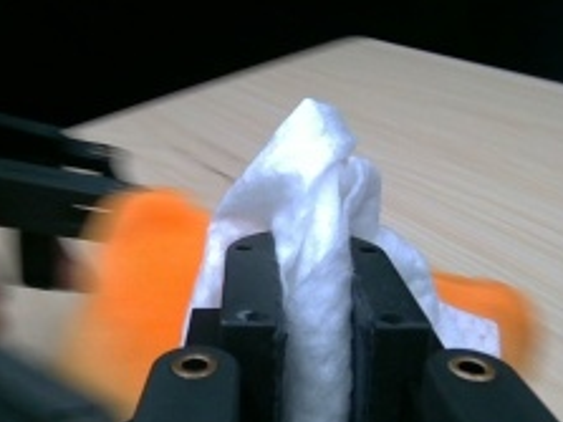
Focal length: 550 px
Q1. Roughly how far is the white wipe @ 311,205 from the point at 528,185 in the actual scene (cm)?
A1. 33.8 centimeters

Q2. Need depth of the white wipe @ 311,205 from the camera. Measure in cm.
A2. 9.6 centimeters

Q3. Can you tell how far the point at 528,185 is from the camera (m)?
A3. 0.391 meters

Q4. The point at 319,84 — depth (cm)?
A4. 58.4 centimeters

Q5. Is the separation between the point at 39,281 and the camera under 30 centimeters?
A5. Yes

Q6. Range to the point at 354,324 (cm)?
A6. 8.4 centimeters

